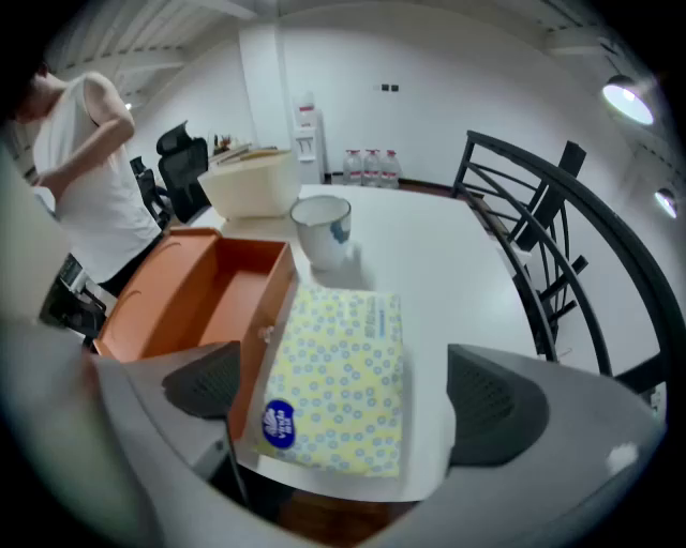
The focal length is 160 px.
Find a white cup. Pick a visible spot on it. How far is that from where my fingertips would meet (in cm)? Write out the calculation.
Where the fingertips would meet: at (332, 346), depth ≈ 10.7 cm
White cup: at (323, 217), depth ≈ 24.4 cm
Ahead = object depth − fingertip depth = 24.4 − 10.7 = 13.7 cm
Right of the fingertips ≈ -2.3 cm
Down from the fingertips ≈ -13.5 cm
Distance = √(ahead² + right² + down²) = √(13.7² + (-2.3)² + (-13.5)²) = 19.4 cm
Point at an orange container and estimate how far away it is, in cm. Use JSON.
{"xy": [206, 288], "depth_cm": 20.9}
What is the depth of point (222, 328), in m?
0.181
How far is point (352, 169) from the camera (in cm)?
203.7
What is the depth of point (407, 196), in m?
0.413
